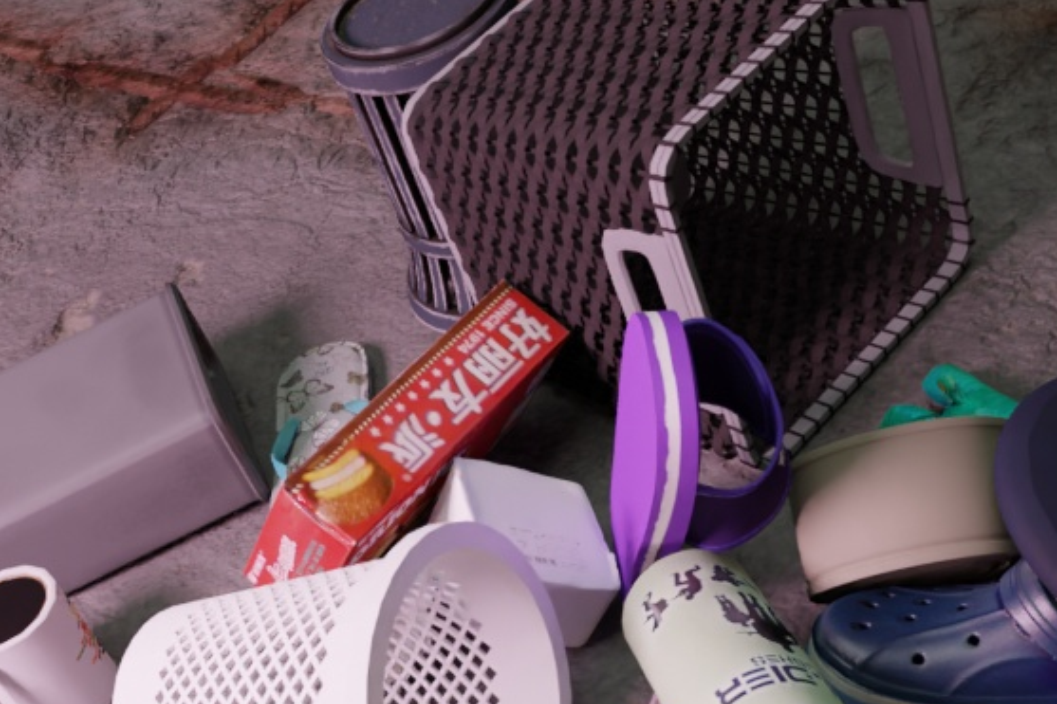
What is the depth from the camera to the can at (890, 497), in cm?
94.6
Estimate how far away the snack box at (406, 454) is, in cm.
110.2
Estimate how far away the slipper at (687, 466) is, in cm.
94.9
